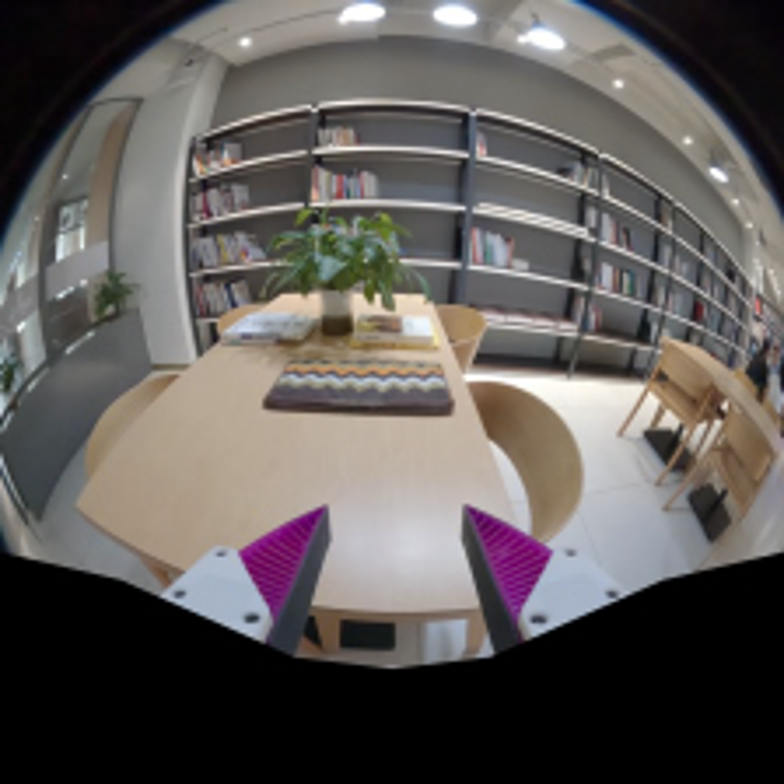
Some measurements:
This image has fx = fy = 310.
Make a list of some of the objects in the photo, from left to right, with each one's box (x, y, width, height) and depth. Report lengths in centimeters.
wooden chair: [217, 304, 45, 32], 108.9 cm
book: [220, 312, 95, 34], 81.1 cm
book: [354, 315, 80, 31], 78.5 cm
wooden chair: [438, 304, 48, 70], 123.7 cm
wooden chair: [469, 382, 115, 160], 62.7 cm

